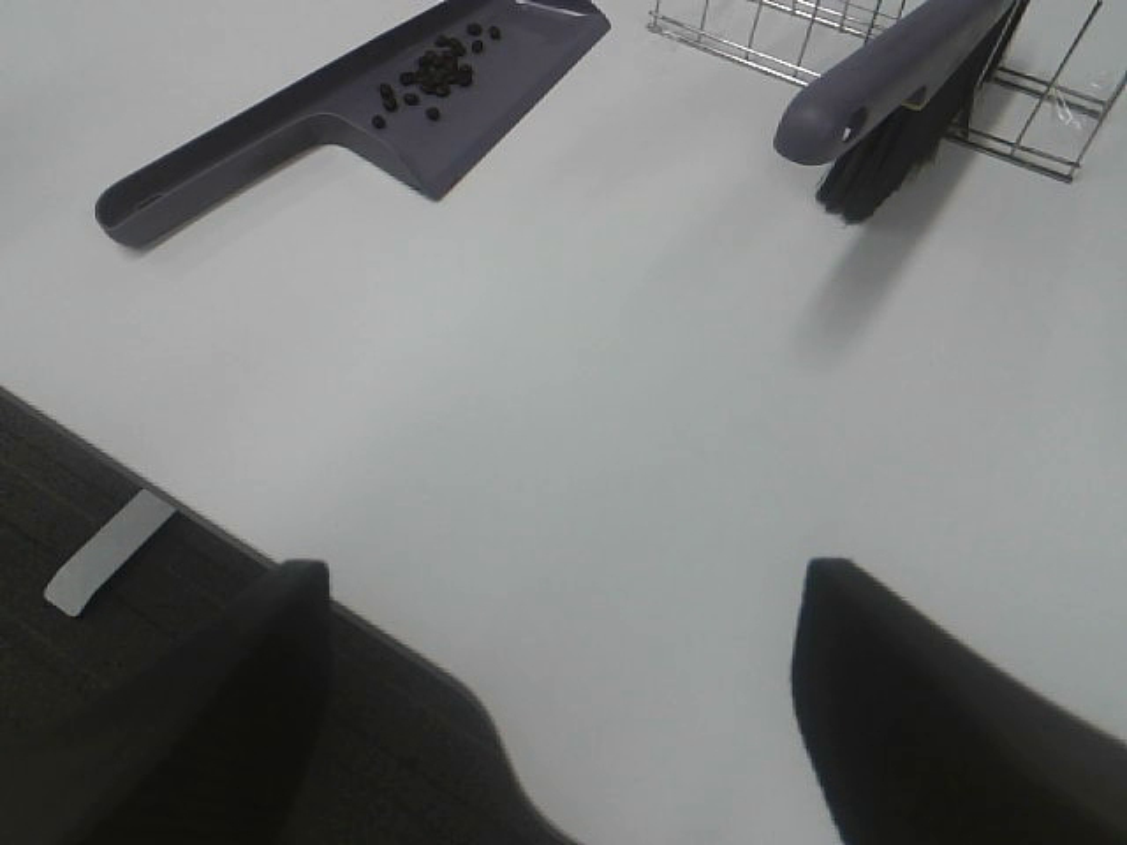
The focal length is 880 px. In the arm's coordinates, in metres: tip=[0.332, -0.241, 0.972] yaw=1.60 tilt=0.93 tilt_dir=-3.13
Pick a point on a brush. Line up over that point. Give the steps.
Brush: at (877, 115)
Spot straight below the gripper: (533, 830)
Gap right in the picture: about 0.143 m
Gap up in the picture: about 0.264 m
Picture right, in the arm's axes = (cos(yaw), sin(yaw)) = (cos(1.60), sin(1.60)) = (-0.029, 1.000)
Picture up, in the arm's axes = (-sin(yaw), cos(yaw)) = (-1.000, -0.029)
Move = gap right * picture right + gap up * picture up = 0.143 * (-0.029, 1.000) + 0.264 * (-1.000, -0.029) = (-0.268, 0.135) m
Goal = tip + move = (0.332, -0.241) + (-0.268, 0.135) = (0.064, -0.106) m
Distance to move = sqrt((-0.268)^2 + 0.135^2) = 0.300 m
Lined up to begin with (within 0.02 m)? 0.300 >= 0.02, so no
